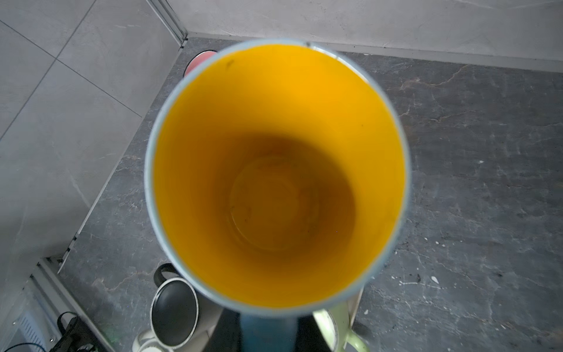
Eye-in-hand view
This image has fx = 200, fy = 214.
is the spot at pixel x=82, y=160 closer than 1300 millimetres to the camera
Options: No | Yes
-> Yes
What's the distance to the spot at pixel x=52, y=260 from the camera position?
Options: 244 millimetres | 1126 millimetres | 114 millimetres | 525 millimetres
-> 525 millimetres
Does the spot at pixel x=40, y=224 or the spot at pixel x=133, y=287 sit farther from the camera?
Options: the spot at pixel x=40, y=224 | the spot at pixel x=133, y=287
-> the spot at pixel x=40, y=224
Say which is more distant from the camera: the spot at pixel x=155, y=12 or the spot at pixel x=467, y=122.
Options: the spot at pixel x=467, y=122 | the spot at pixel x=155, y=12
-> the spot at pixel x=155, y=12
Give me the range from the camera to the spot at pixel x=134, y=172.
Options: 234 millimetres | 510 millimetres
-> 510 millimetres
